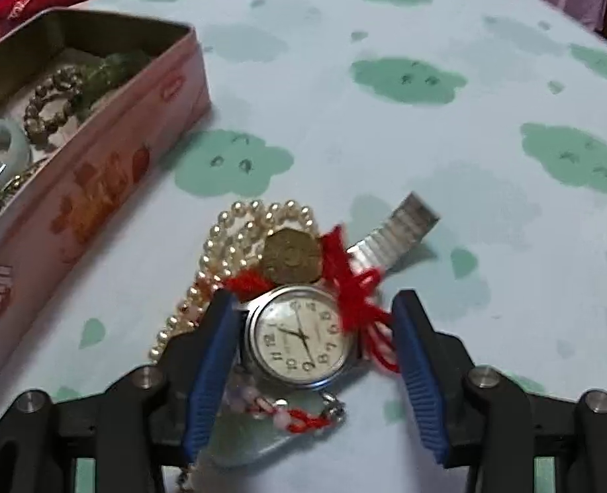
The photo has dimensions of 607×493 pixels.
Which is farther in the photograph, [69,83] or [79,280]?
[69,83]

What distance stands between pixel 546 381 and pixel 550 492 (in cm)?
4.1

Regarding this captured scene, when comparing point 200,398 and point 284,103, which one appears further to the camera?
point 284,103

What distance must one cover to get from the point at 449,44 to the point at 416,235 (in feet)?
0.52

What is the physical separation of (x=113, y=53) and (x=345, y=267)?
0.671 ft

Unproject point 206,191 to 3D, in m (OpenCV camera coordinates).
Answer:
(-0.043, -0.024, 0.174)

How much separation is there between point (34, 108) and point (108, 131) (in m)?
0.11

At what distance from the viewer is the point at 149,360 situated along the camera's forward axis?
0.435 feet

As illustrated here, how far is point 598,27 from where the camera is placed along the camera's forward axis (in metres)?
1.00

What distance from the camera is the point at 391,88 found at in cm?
20.5

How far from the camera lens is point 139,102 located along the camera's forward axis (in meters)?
0.15

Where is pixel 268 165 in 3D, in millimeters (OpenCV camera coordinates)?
(-16, -37, 181)

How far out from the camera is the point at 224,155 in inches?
7.32

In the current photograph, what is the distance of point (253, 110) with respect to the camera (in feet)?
0.66

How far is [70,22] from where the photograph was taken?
0.21 m

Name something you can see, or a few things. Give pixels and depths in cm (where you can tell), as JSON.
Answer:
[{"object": "silver watch", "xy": [302, 335], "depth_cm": 12.5}, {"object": "pearl strand", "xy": [216, 263]}, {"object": "gold coin pendant", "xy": [292, 256], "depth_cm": 14.1}, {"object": "pink tin box", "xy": [77, 210], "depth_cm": 14.6}]

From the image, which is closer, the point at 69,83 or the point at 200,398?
the point at 200,398

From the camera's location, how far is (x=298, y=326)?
4.94 inches
